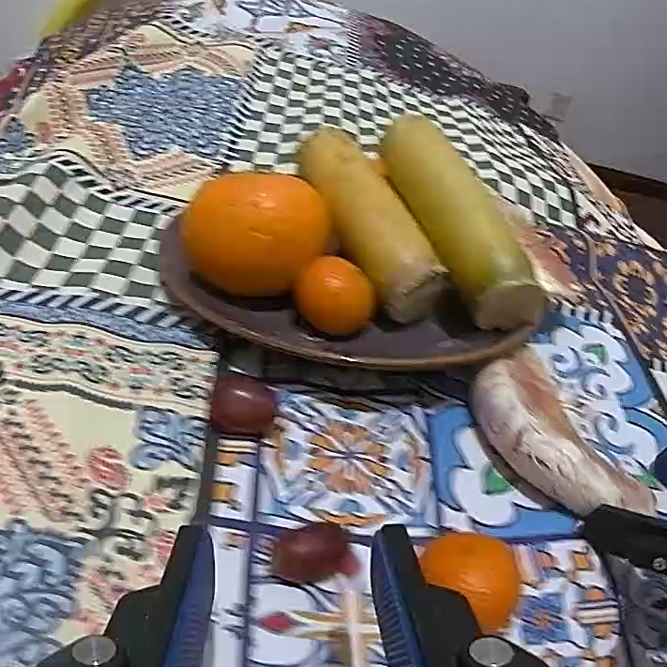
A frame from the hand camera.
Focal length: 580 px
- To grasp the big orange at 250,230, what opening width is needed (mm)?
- Best guess: 64 millimetres.
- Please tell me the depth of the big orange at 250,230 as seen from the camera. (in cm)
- I'd estimate 23 centimetres.
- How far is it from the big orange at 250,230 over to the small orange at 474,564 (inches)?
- Just about 6 inches.
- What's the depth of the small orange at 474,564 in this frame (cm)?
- I'd say 16 centimetres.
